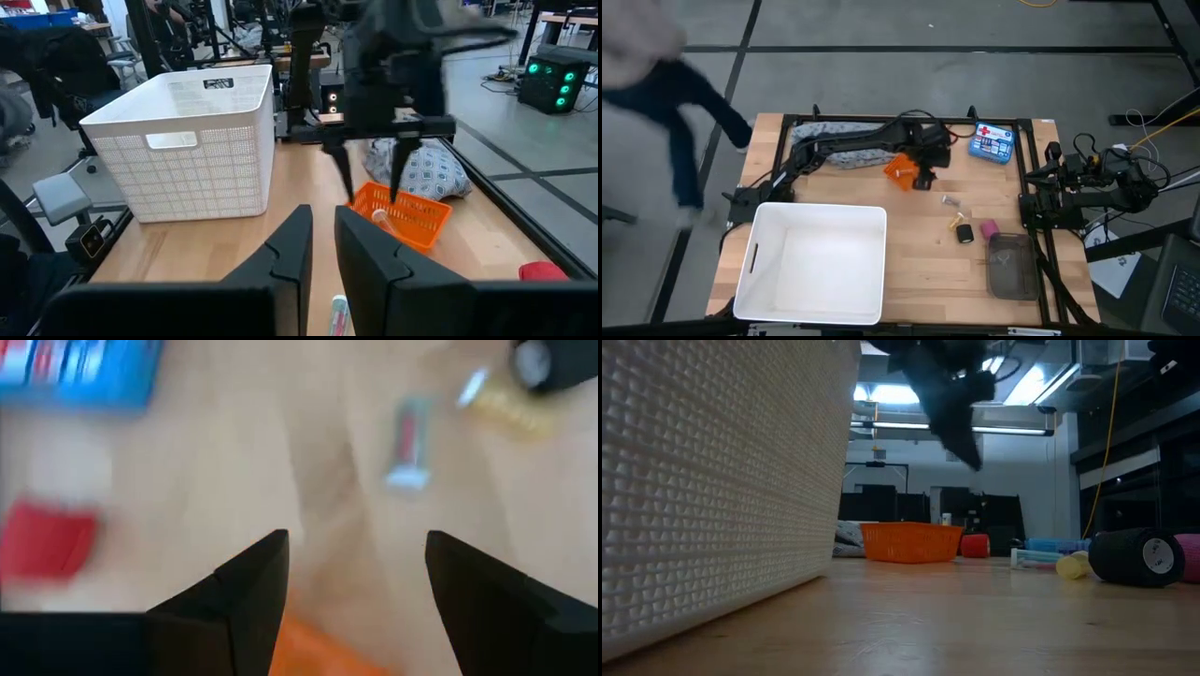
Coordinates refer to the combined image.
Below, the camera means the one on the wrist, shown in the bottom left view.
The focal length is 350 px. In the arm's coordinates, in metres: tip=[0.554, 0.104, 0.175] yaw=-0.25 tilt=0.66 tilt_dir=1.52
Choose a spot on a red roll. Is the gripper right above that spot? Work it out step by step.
Red roll: pixel (43, 541)
Where the gripper would land: (369, 572)
Error right in the image ≈ -0.223 m
Error up in the image ≈ 0.019 m
Image right, in the arm's axes = (cos(yaw), sin(yaw)) = (cos(-0.25), sin(-0.25)) = (0.969, -0.247)
Image up, in the arm's axes = (-sin(yaw), cos(yaw)) = (0.247, 0.969)
Move = error right · image right + error up · image up = -0.223 · (0.969, -0.247) + 0.019 · (0.247, 0.969) = (-0.211, 0.073) m
Goal = tip + move = (0.554, 0.104) + (-0.211, 0.073) = (0.343, 0.177) m
Distance to move = √((-0.211)² + 0.073²) = 0.223 m
Lined up (within 0.02 m)? 0.223 ≥ 0.02, so no
